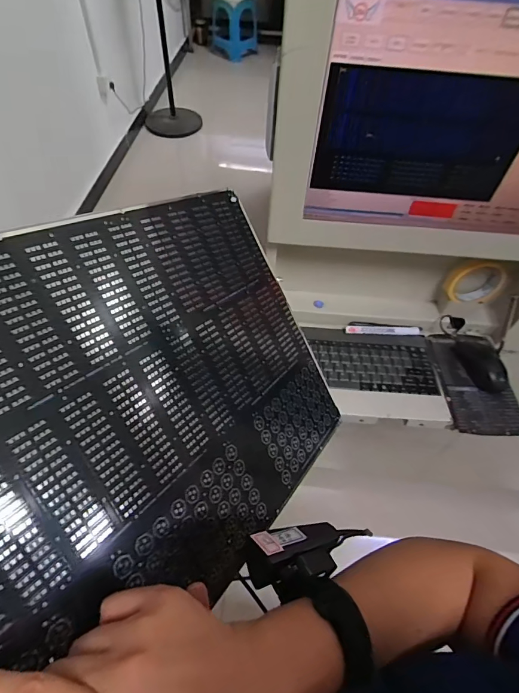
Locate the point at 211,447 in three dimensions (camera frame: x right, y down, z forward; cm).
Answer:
(-4.0, 8.6, 34.0)

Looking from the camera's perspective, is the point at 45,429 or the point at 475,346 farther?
the point at 475,346

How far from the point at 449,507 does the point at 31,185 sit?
2246mm

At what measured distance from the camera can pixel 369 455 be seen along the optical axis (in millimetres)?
1327

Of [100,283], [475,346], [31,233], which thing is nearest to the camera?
[31,233]

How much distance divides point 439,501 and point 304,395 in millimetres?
1165

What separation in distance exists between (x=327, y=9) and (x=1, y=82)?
6.474ft

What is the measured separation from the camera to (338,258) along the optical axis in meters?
0.98

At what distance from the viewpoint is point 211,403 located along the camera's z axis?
34.8cm

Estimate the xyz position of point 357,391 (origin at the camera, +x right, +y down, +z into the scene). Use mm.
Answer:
(166, 77, 681)

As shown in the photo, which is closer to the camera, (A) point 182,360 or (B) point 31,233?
(B) point 31,233

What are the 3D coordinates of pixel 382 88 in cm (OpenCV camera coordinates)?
(13.3, -27.9, 43.4)

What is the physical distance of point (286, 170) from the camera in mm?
500

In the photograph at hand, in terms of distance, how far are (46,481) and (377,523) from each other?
1.49m

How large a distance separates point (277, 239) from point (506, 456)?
99.8 centimetres

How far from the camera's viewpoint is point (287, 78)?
1.386 feet

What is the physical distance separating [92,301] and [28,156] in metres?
2.04

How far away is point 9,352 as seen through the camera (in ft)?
0.79

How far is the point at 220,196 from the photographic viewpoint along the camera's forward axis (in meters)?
0.42

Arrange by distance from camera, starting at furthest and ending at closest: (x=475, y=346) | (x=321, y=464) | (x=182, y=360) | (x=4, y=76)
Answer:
(x=4, y=76)
(x=321, y=464)
(x=475, y=346)
(x=182, y=360)

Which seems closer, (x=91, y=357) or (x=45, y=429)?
(x=45, y=429)

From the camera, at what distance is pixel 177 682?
0.19 metres

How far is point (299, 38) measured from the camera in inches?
15.47
